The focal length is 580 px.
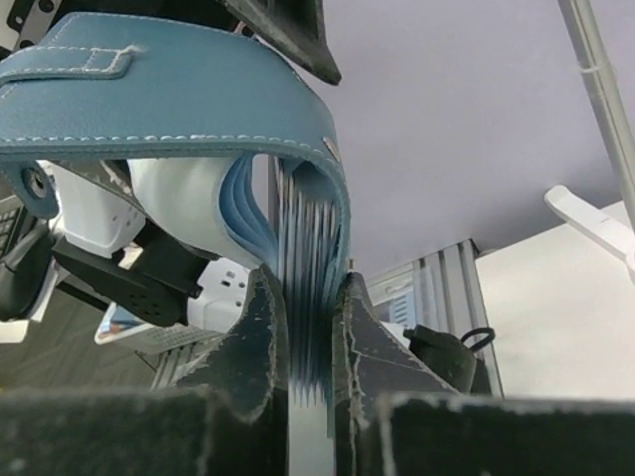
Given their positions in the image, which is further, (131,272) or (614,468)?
(131,272)

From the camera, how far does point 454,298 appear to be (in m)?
0.742

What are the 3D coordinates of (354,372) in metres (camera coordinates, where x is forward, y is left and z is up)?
(0.085, -0.005, -0.020)

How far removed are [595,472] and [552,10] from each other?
680 millimetres

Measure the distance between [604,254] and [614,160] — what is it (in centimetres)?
17.6

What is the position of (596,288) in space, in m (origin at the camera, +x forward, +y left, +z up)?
(0.632, -0.307, -0.055)

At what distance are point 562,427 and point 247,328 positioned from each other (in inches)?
2.96

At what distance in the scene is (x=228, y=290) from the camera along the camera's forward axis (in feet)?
1.682

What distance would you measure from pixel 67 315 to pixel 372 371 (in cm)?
409.9

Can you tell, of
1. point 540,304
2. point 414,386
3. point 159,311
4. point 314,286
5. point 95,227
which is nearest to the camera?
point 414,386

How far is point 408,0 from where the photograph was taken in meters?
0.621

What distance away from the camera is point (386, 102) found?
69.8 cm

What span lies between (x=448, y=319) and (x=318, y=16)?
21.74 inches

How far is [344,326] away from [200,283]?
0.422 m

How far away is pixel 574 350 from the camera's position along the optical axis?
594 millimetres

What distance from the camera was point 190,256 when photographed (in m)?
0.517

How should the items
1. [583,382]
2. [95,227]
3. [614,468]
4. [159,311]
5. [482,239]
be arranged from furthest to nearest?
[482,239], [583,382], [159,311], [95,227], [614,468]

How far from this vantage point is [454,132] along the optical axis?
2.347ft

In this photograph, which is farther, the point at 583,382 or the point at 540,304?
the point at 540,304

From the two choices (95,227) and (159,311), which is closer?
(95,227)

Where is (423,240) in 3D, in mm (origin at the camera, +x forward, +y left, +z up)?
(826, -152, -3)

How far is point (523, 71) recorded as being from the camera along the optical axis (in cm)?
65.7

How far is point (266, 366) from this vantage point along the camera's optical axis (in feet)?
0.286
